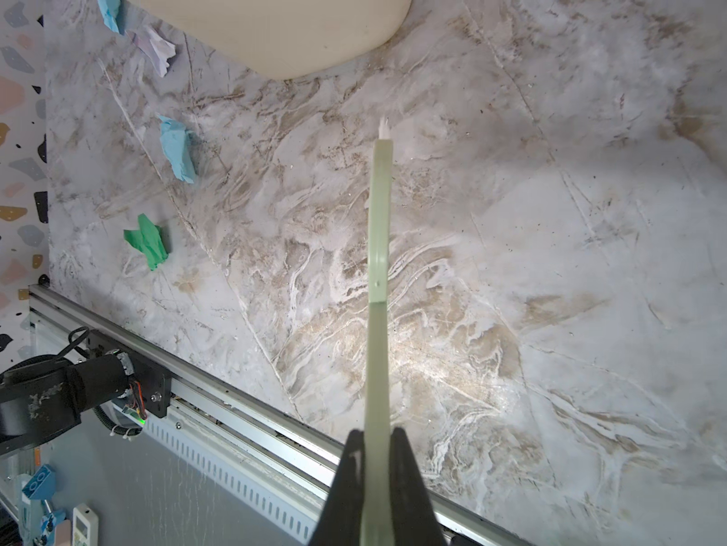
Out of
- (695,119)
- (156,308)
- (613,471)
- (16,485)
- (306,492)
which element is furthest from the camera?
(16,485)

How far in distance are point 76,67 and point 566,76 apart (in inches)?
25.94

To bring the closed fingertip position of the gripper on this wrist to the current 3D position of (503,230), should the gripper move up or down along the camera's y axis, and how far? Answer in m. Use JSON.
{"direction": "up", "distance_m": 0.082}

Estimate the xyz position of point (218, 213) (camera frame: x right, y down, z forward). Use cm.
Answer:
(-17.8, -6.8, 38.5)

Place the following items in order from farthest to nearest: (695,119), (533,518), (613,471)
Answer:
(533,518), (613,471), (695,119)

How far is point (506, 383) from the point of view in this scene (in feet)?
0.849

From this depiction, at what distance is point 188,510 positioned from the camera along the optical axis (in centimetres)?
47.0

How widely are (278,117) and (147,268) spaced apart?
0.965 feet

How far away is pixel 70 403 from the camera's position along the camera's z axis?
0.408 m

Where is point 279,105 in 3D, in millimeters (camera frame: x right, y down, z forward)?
(-89, -167, 330)

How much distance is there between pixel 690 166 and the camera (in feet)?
0.637

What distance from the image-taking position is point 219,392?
418 millimetres

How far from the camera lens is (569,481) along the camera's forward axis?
245 millimetres

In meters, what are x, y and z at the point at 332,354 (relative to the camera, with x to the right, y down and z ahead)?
(-0.032, 0.082, 0.333)

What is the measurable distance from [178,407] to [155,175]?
31.0 cm

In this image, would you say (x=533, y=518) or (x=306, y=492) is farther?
(x=306, y=492)

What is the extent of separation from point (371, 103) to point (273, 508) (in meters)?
0.456

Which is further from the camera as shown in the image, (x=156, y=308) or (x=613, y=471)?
(x=156, y=308)

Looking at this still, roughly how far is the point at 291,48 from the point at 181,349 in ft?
1.273

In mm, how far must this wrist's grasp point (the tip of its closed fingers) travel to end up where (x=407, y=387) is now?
216

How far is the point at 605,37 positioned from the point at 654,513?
0.329 meters

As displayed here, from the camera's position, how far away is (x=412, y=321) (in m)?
0.290

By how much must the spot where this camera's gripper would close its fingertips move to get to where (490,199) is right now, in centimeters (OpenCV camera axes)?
(10.3, -10.7, 15.5)

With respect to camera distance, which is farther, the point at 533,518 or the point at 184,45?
the point at 184,45

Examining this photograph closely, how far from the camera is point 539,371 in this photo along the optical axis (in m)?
0.246

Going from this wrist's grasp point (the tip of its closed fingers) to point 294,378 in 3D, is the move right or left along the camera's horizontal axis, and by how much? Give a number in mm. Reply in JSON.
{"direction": "left", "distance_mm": 82}

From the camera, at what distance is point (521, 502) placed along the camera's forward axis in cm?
26.3
